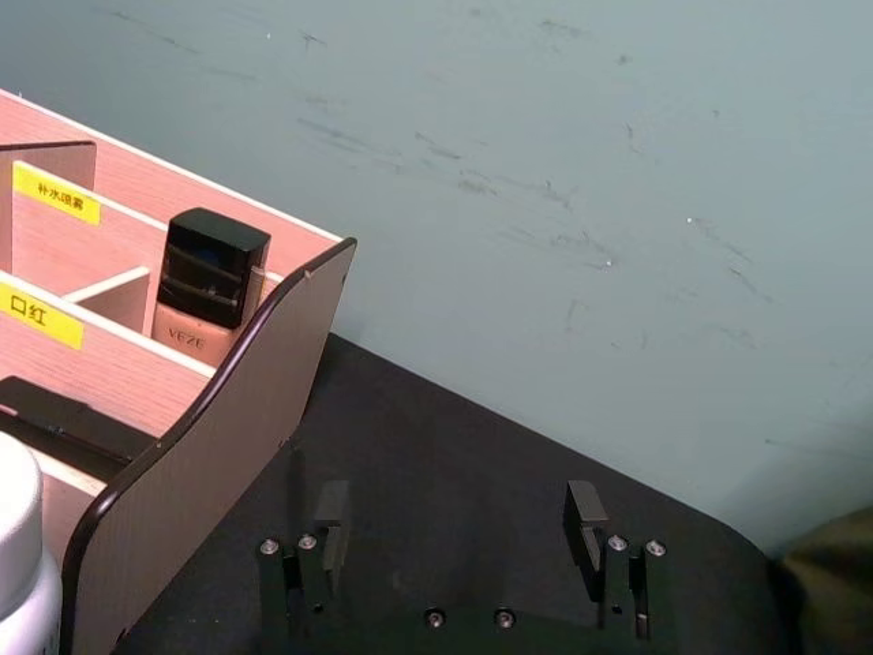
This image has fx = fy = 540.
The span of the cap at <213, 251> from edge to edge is 4.1 cm.
